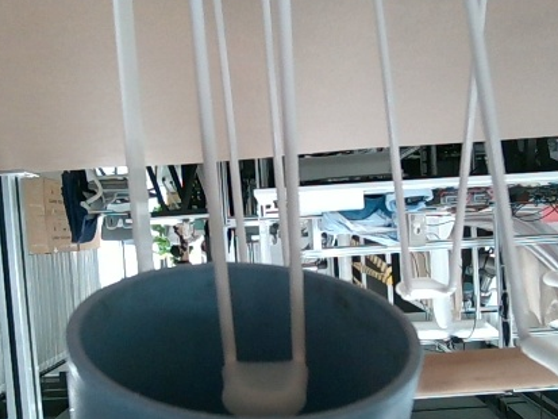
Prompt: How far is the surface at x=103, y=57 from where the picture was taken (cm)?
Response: 35.4 cm

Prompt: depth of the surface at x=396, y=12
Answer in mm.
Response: 310 mm

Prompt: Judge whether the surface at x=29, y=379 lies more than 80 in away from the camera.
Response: no

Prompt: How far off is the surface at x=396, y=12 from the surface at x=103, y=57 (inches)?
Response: 7.5 in

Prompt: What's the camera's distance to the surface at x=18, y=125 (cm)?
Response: 52.4 cm

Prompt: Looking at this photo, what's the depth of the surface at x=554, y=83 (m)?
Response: 0.494 m

